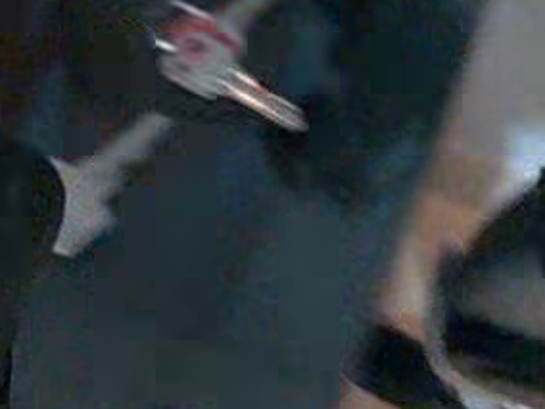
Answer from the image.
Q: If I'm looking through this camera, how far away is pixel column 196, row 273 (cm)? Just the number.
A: 22.9
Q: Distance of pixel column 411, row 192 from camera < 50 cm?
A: yes
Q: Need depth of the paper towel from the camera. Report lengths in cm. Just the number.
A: not in view
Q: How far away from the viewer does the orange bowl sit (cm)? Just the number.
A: not in this picture
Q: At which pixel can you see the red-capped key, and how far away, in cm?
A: column 212, row 56, 24.8 cm
